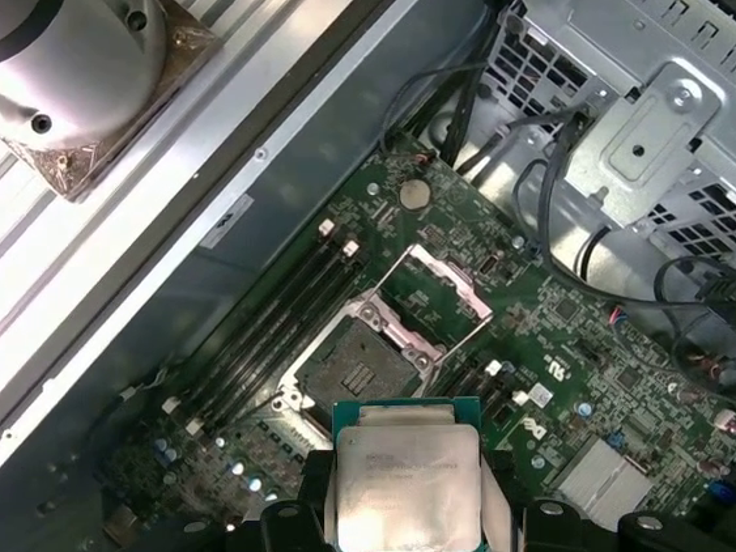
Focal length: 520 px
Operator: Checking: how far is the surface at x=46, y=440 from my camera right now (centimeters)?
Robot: Close to 25.2 centimetres.
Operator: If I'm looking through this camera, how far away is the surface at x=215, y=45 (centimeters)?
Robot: I'd say 36.9 centimetres.
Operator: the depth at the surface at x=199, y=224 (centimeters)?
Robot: The camera is 19.3 centimetres from the surface at x=199, y=224.
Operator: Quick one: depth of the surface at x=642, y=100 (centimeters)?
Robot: Estimated at 25.6 centimetres.
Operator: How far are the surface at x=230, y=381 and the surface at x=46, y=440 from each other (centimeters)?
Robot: It comes to 10.7 centimetres.
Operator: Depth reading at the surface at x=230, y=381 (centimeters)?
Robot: 33.4 centimetres or so.
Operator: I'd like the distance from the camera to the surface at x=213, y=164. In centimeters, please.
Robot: 19.3 centimetres or so.
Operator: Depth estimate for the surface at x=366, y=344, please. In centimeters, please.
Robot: 33.1 centimetres, roughly.
